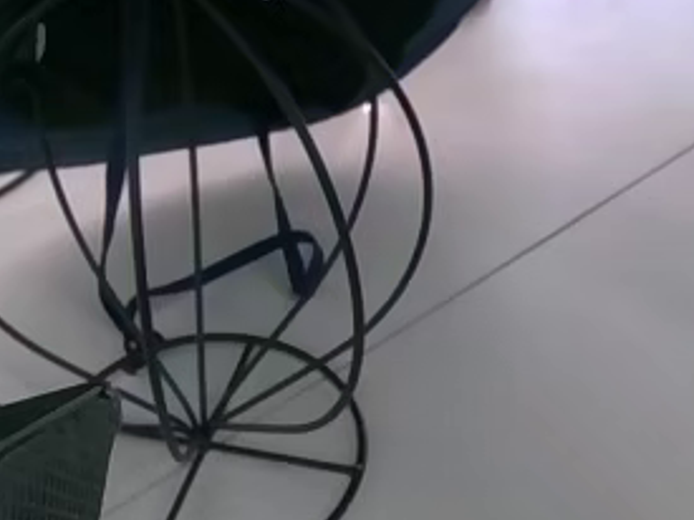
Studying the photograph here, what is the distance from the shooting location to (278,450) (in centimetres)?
37.7

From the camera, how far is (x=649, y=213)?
1.576 feet

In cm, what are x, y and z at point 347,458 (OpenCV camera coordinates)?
(0.0, 7.5, 37.2)

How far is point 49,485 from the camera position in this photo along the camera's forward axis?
0.272ft

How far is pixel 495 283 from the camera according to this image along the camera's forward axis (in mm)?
444

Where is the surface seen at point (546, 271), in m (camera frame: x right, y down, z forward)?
(0.090, 0.006, 0.450)

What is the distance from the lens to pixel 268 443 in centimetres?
38.2

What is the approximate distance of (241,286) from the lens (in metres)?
0.455

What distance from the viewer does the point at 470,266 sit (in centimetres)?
45.6

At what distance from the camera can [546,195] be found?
19.66 inches

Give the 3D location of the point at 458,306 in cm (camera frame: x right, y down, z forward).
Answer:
(4.9, 2.1, 43.5)

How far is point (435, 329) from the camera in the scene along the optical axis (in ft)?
1.392
